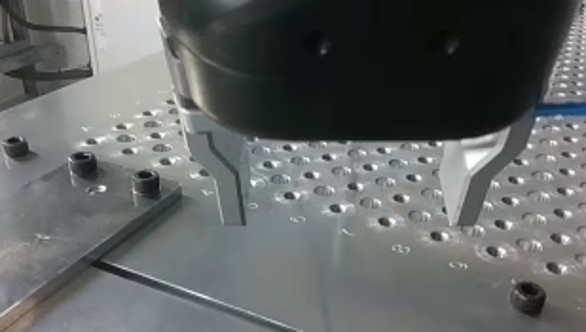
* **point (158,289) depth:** 17.9 centimetres.
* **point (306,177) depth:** 24.8 centimetres.
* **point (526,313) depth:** 17.2 centimetres.
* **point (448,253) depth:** 19.9 centimetres.
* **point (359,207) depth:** 22.4 centimetres.
